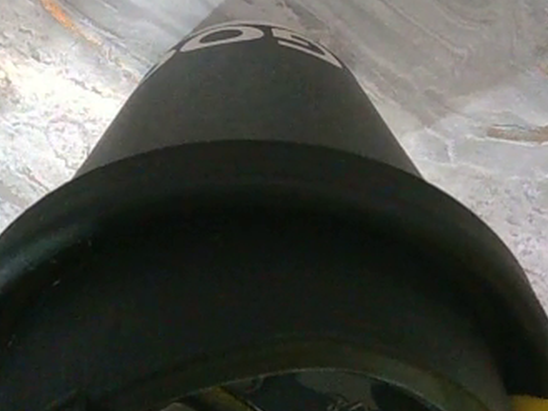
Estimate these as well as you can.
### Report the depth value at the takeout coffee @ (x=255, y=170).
0.073 meters

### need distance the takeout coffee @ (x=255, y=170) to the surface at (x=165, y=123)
0.031 meters

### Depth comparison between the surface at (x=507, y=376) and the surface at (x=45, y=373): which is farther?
the surface at (x=507, y=376)

